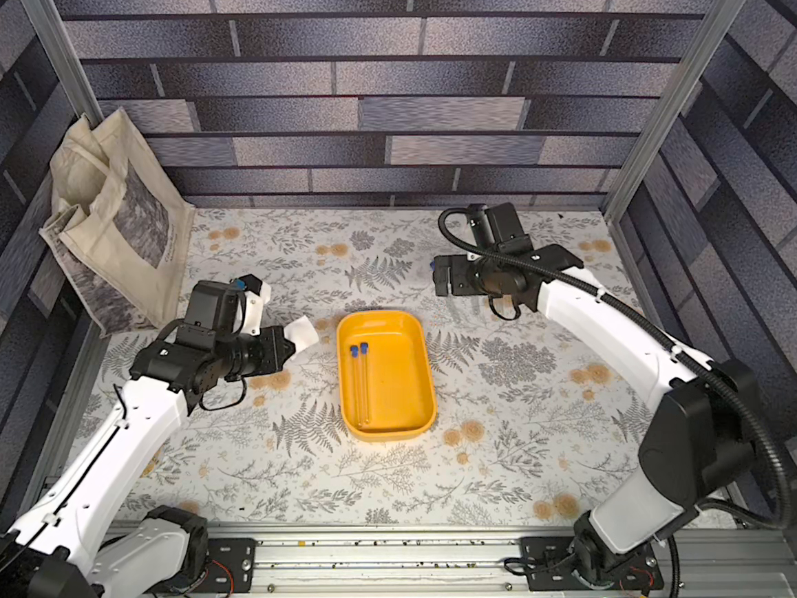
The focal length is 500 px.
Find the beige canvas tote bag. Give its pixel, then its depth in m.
(118, 228), 0.922 m
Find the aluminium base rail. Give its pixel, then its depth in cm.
(347, 570), 76.6 cm
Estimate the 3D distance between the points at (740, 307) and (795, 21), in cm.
45.7
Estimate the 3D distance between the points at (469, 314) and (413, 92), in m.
0.480
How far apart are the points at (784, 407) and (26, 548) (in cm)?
100.8
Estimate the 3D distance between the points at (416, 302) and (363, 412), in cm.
27.1
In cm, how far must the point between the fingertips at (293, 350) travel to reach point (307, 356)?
18.5
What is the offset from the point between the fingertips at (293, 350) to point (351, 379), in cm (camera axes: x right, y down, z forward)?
9.4, 8.2, 14.2
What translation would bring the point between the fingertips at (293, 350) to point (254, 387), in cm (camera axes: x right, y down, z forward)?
-8.8, 9.7, 13.9
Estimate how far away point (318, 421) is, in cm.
90.3
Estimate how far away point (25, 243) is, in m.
0.858
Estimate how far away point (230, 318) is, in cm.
64.3
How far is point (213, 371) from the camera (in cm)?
59.4
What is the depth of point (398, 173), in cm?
120.4
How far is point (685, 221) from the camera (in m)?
1.006
